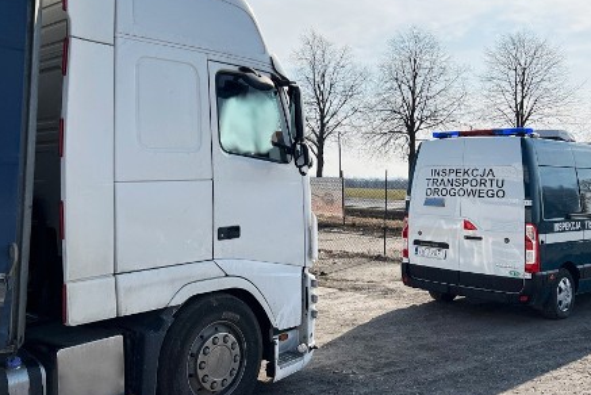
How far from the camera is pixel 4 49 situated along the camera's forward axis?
3.19m

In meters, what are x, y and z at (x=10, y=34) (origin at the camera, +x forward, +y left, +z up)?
(3.21, 1.50, 0.85)

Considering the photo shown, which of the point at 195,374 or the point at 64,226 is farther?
the point at 195,374

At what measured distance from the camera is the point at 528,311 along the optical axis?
8.91 meters

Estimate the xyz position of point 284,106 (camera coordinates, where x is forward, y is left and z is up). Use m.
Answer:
(5.05, 0.09, 0.74)

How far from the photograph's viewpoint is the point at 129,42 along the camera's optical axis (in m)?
3.97

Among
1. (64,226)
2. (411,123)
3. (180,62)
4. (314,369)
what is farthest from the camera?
(411,123)

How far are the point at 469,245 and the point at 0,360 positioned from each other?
6148 mm

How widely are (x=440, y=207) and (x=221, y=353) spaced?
4.74 meters

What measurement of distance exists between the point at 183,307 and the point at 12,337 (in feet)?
4.22

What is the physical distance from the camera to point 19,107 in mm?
3262

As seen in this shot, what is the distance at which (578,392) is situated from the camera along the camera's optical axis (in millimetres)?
5475

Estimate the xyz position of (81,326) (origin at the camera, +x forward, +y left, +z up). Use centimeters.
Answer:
(395, 138, -84)

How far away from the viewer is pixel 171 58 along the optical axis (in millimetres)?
4230

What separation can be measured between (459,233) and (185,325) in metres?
4.94

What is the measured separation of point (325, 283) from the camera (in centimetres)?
1124

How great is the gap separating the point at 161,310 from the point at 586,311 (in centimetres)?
704

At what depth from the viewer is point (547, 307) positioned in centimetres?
818

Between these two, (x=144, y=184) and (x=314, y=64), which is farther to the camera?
(x=314, y=64)

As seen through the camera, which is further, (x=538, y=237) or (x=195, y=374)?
(x=538, y=237)

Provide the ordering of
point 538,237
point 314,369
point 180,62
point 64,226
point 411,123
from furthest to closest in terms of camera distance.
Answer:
point 411,123 → point 538,237 → point 314,369 → point 180,62 → point 64,226

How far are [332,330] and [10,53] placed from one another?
18.1ft

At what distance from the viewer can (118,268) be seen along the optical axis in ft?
12.7
